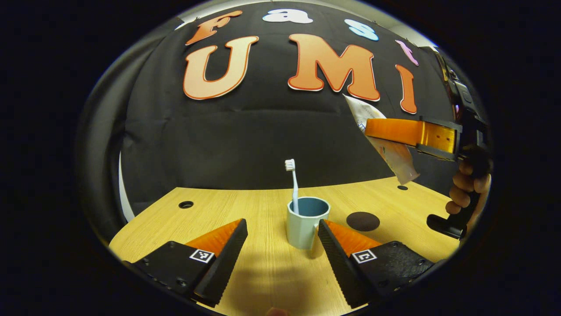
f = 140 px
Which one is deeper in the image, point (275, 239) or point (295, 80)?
point (295, 80)

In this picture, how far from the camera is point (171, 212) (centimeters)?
33.3 cm

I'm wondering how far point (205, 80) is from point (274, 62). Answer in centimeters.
26.2 cm

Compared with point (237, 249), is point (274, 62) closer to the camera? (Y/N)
N

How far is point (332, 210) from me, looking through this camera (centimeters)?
37.8 cm

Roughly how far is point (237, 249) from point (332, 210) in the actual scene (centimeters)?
34.8 cm

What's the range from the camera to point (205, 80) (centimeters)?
38.8 cm

